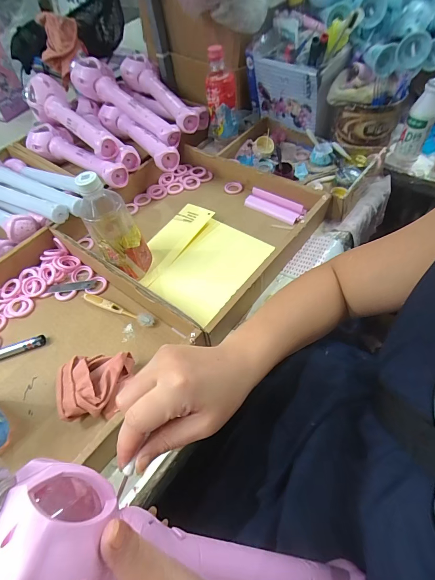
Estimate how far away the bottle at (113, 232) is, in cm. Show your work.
Opposite edges: (82, 173), (140, 280)
Real size across the line of sight ≈ 18.8 cm
Apparent size = sqrt((140 - 82)^2 + (280 - 173)^2) = 122 px
Focal length ≈ 320 px
Depth = focal length * real size / apparent size = 320 * 18.8 / 122 = 49.3 cm
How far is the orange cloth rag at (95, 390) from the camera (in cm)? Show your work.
Opposite edges: (58, 374), (132, 374)
Real size across the line of sight ≈ 9.7 cm
Apparent size = 132 - 58 = 74 px
Depth = focal length * real size / apparent size = 320 * 9.7 / 74 = 41.9 cm
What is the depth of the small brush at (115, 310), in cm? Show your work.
Opposite edges: (82, 297), (155, 323)
Real size across the line of sight ≈ 12.3 cm
Apparent size = sqrt((155 - 82)^2 + (323 - 297)^2) = 77 px
Depth = focal length * real size / apparent size = 320 * 12.3 / 77 = 51.1 cm
